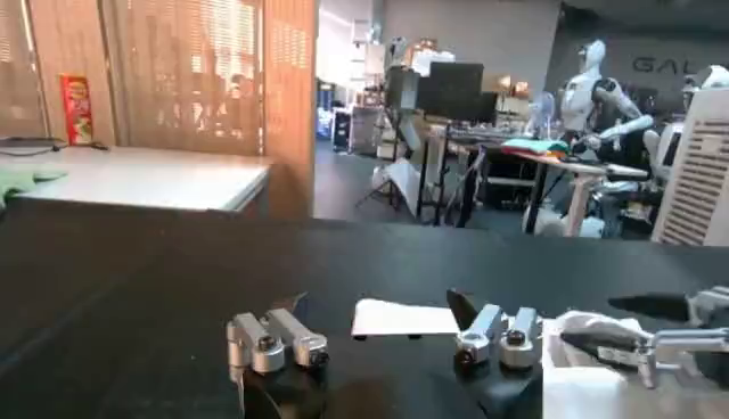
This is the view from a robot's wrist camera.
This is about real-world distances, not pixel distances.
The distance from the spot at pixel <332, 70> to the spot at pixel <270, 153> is 5.99 m.
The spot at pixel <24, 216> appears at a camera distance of 0.57 m.
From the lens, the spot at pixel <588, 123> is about 2.85 m away.
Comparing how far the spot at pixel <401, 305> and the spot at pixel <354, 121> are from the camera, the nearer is the spot at pixel <401, 305>.
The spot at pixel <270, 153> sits 1.24 m from the camera.
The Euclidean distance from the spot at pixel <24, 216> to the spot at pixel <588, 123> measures 3.27 m.
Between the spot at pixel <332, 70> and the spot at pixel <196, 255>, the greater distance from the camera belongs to the spot at pixel <332, 70>.
